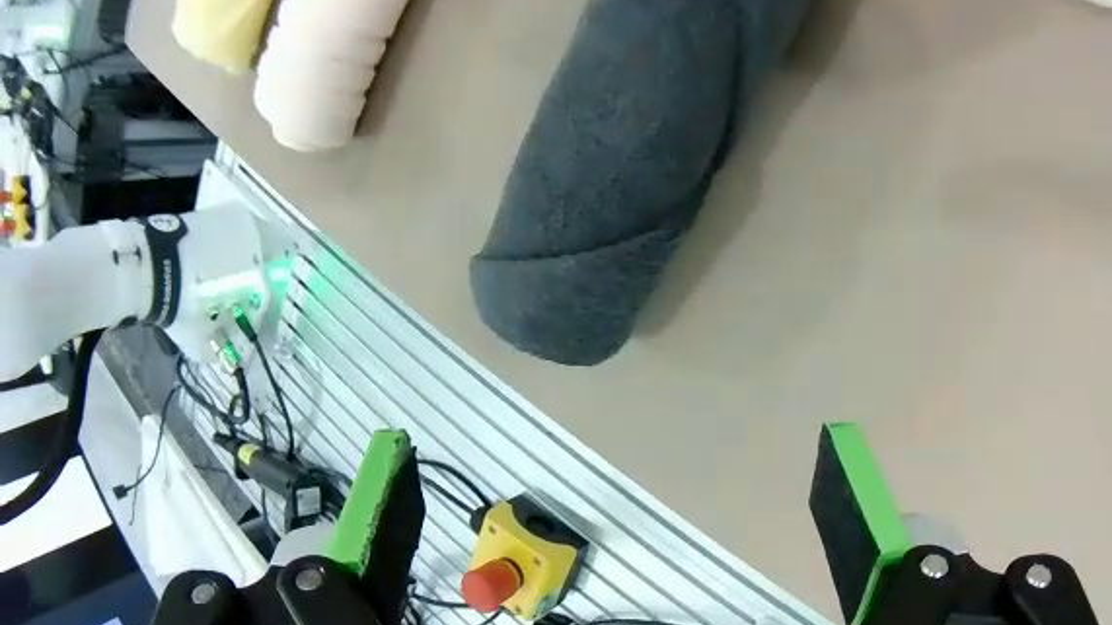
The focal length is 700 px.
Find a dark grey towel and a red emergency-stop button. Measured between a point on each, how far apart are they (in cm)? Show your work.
Dark grey towel: at (698, 2), depth ~ 24.5 cm
Red emergency-stop button: at (491, 583), depth ~ 51.5 cm
Gap across the image ~ 36.9 cm
Depth gap = 51.5 - 24.5 = 27.0 cm
Total distance = sqrt(gap across the image**2 + depth gap**2) = sqrt(36.9**2 + 27.0**2) = 45.7 cm
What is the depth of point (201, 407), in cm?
91.0
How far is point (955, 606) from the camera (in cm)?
8.6
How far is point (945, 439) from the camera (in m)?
0.28
